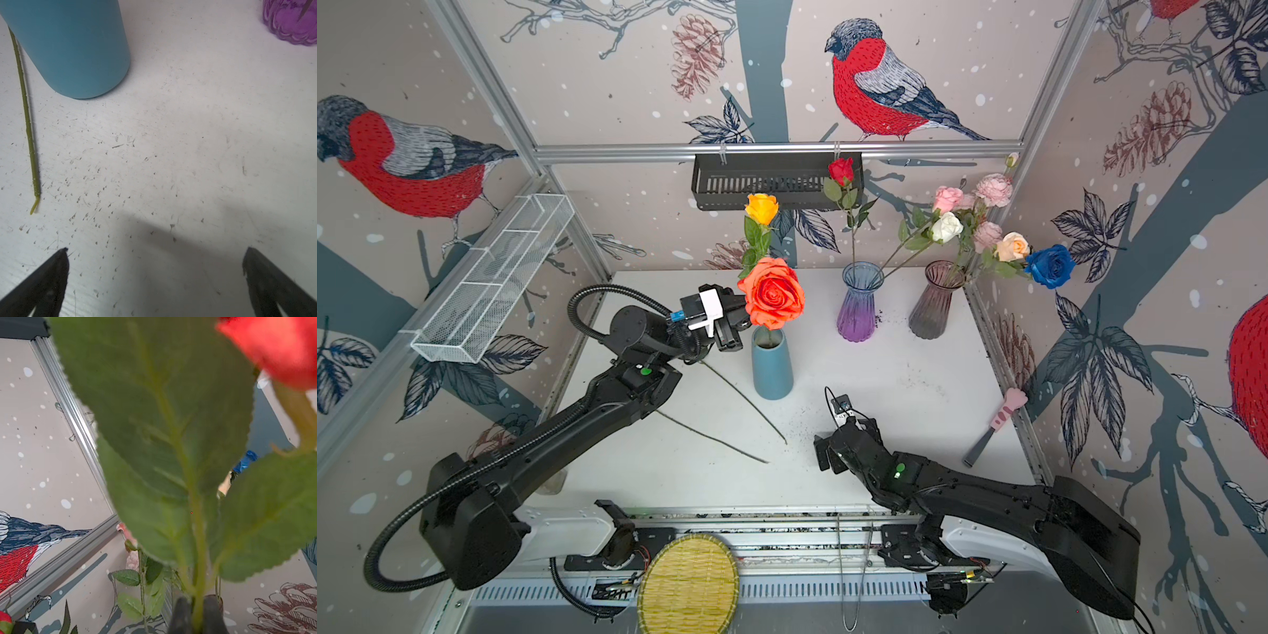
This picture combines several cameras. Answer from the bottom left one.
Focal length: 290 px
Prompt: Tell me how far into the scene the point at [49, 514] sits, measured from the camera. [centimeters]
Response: 72.5

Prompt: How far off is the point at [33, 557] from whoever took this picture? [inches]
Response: 26.3

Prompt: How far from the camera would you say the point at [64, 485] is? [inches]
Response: 30.8

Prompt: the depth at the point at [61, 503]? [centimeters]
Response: 75.9

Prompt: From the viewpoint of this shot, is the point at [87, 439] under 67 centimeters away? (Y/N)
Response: N.

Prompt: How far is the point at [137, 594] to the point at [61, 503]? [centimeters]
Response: 34.1

